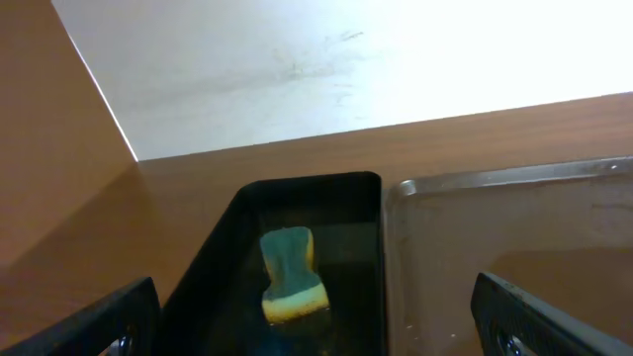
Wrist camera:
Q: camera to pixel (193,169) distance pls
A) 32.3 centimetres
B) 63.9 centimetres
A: B
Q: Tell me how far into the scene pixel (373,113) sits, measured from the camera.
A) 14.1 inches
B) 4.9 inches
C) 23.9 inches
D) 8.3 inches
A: C
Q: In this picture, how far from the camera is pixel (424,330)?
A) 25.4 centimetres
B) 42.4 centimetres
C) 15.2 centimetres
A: A
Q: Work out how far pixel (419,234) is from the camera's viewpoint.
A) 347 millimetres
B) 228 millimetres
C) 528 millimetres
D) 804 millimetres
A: A
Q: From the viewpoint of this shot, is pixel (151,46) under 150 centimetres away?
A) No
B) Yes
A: B
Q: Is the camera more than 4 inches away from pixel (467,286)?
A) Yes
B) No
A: A
